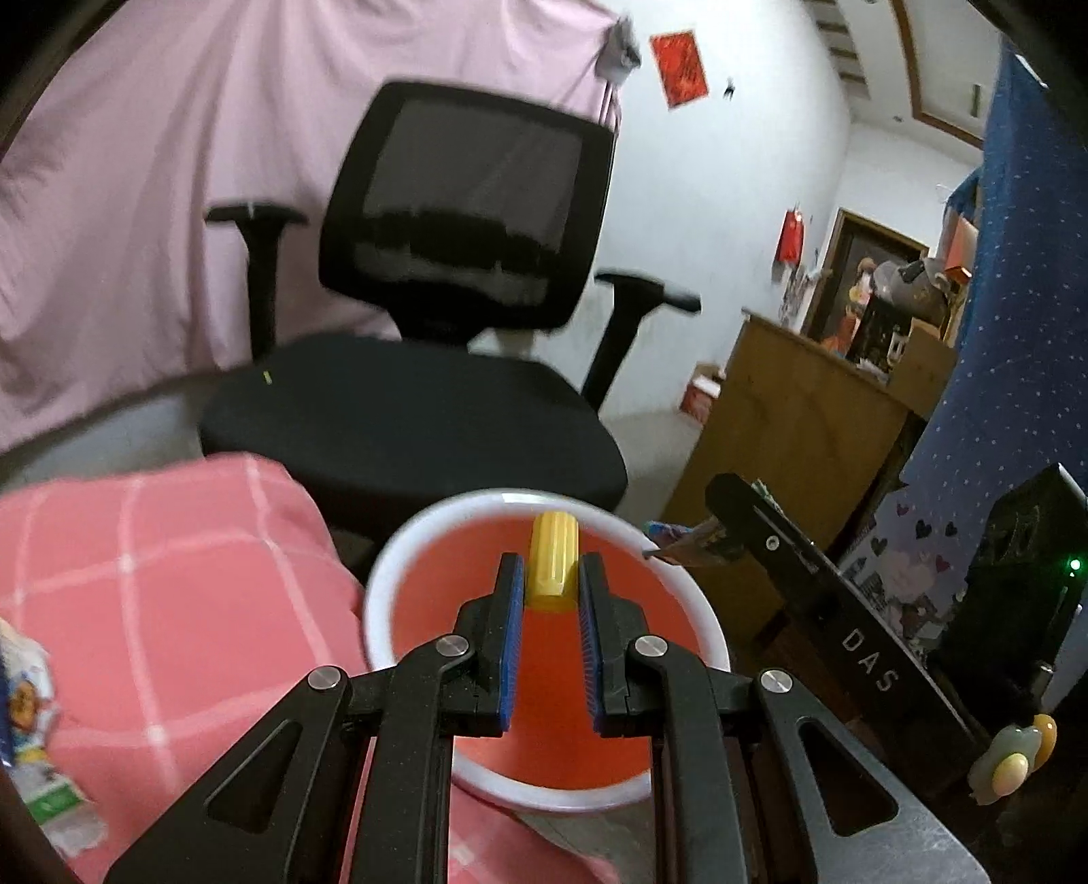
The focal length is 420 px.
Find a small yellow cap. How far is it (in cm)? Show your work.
Location: (553, 551)
Opposite edges: (528, 561), (577, 562)
Size in the image = √((577 - 528)² + (562 - 561)²) = 49 px
Physical size ≈ 1.4 cm
Distance = focal length · physical size / size in the image = 420 · 1.4 / 49 = 12.0 cm
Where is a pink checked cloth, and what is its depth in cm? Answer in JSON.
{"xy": [224, 615], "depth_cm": 15.7}
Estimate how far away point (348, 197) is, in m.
0.528
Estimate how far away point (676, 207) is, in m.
1.442
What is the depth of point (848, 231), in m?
2.582
